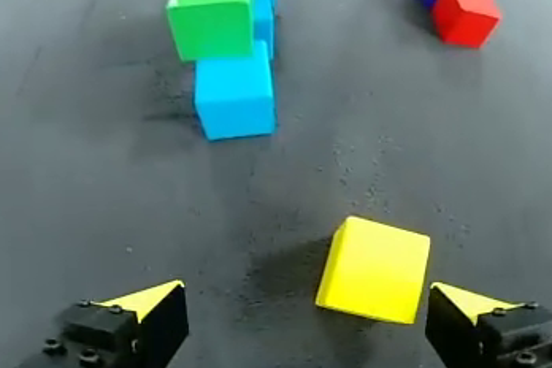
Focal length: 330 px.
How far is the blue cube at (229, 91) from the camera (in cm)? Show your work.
True size ~ 2.9 cm
Endpoints: (196, 95), (271, 86)
Size in the image = sqrt((271 - 196)**2 + (95 - 86)**2) = 76 px
Depth = focal length * true size / size in the image = 330 * 2.9 / 76 = 12.6 cm
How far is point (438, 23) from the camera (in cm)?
18.9
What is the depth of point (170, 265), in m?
0.124
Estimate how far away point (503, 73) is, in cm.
18.3
